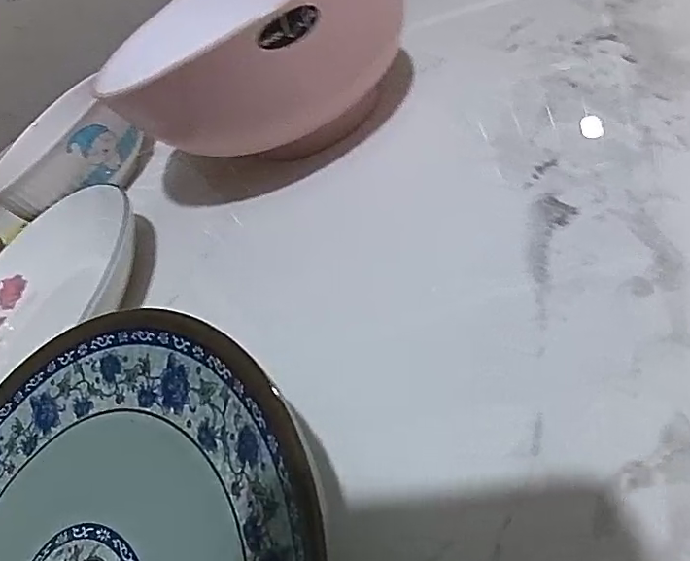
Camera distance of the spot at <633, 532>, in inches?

4.5 inches

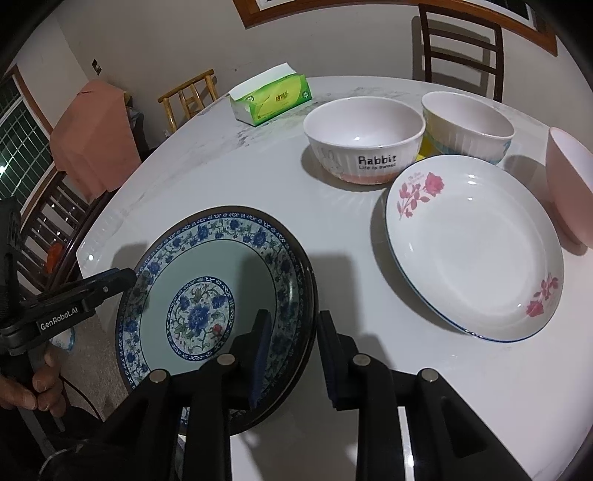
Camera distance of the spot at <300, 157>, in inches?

10.5 inches

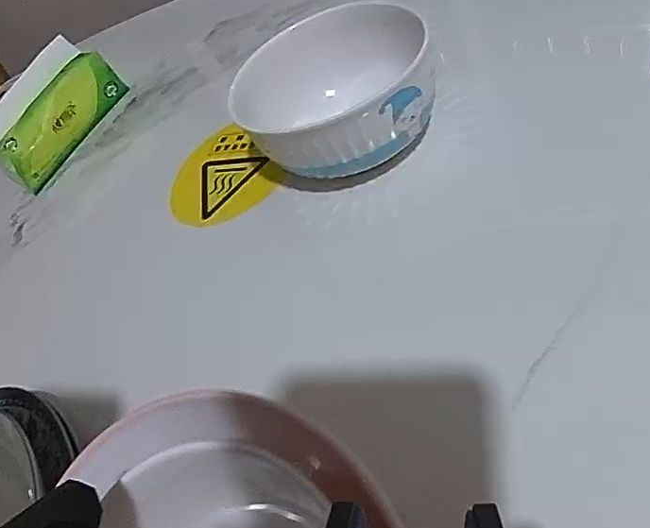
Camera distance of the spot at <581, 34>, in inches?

13.2 inches

